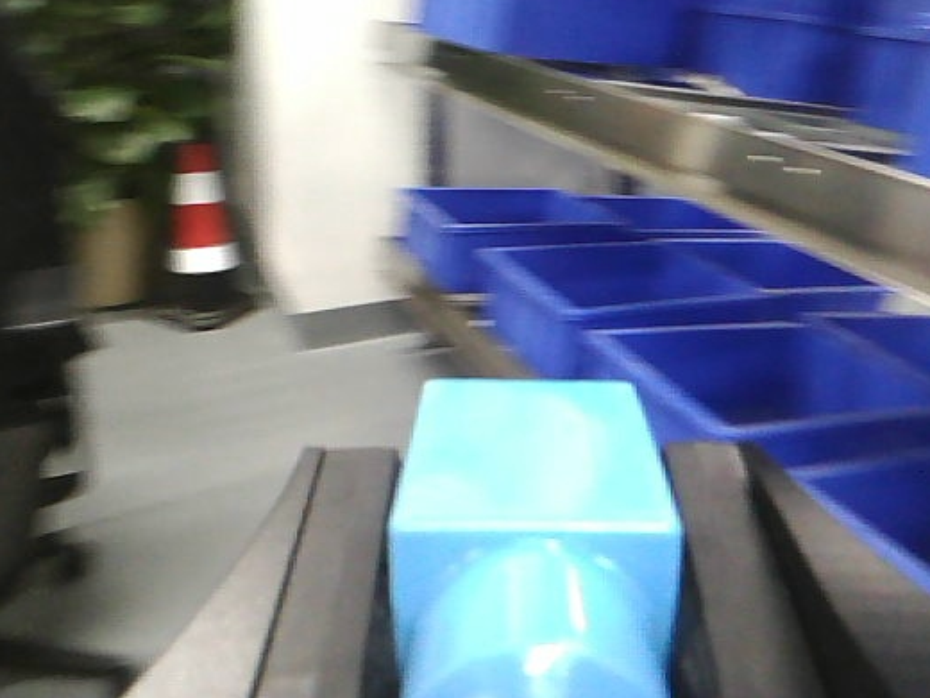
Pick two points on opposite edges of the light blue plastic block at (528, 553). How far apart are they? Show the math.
Actual size ≈ 3.0 cm
Opposite edges: (390, 553), (680, 553)
Apparent size = 680 - 390 = 290 px
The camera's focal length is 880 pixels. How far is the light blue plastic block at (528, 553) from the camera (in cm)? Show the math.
Distance from the camera = focal length * actual size / apparent size = 880 * 3.0 / 290 = 9.1 cm
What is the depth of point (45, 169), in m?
1.429
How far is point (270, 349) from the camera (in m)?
2.447
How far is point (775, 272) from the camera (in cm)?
208.5
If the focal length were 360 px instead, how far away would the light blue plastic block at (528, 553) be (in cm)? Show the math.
Distance from the camera = focal length * actual size / apparent size = 360 * 3.0 / 290 = 3.7 cm
